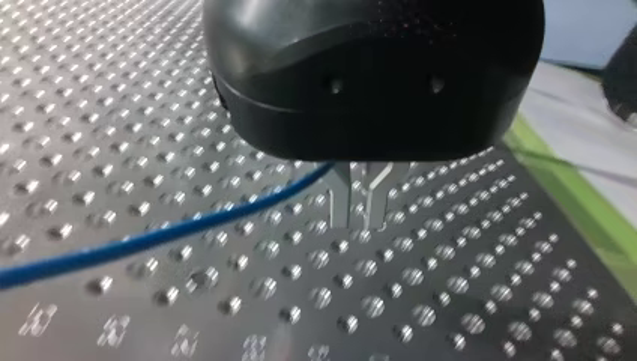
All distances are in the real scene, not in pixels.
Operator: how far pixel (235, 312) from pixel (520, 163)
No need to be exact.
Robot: About 248 millimetres.
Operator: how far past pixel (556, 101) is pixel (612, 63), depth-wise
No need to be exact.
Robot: It's 185 millimetres deeper.
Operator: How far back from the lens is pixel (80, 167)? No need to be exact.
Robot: Looks like 184 millimetres.
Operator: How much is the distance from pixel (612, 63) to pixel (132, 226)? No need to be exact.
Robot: Roughly 806 millimetres in a straight line.
